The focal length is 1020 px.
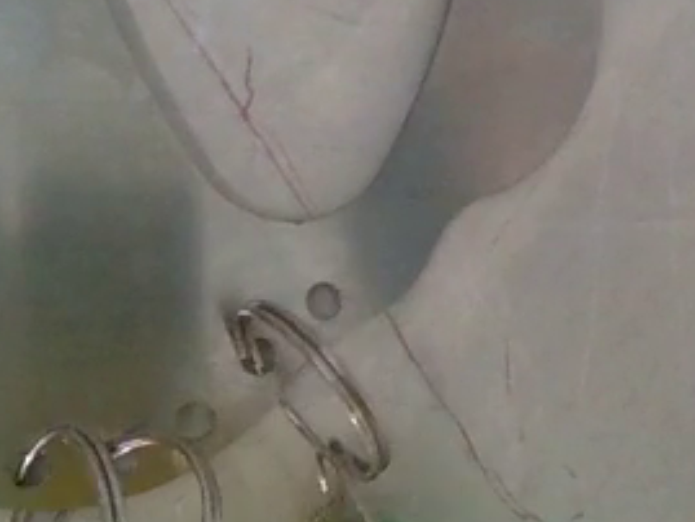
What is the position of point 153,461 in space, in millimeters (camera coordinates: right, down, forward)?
(-21, 22, 117)

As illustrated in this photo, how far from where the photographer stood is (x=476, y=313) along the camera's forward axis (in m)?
0.126

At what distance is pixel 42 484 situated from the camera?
0.374 feet

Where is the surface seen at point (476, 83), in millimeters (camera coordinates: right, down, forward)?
(16, -22, 127)

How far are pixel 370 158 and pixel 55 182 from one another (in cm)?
3.6

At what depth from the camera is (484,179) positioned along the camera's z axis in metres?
0.127

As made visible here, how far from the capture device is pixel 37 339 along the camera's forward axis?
114mm

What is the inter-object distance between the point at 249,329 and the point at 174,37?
0.035 meters

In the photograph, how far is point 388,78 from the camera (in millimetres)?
124

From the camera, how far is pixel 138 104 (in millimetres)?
117

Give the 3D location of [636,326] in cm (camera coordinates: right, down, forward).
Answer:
(3.8, 0.9, 13.1)

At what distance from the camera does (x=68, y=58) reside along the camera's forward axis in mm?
116

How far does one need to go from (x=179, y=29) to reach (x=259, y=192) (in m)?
0.021

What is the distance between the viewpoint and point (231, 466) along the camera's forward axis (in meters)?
0.119

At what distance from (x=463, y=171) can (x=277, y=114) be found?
0.024 m

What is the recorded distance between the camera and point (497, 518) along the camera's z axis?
12.5cm

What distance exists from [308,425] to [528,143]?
0.044 m
